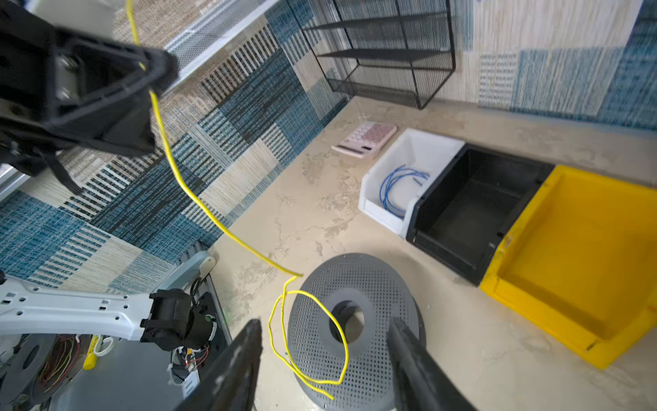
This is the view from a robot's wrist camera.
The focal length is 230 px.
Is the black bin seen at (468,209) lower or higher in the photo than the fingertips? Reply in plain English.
In the photo, the black bin seen at (468,209) appears higher than the fingertips.
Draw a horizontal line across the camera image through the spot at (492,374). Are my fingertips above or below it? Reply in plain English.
The fingertips appear above the spot at (492,374) in the camera image.
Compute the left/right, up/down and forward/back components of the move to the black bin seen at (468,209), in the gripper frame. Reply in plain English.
It's 25.8 cm to the right, 10.5 cm down and 29.6 cm forward in the gripper's frame.
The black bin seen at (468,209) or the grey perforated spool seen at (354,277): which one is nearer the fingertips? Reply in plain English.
It's the grey perforated spool that's closer.
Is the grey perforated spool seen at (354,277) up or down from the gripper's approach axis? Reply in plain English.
Go down.
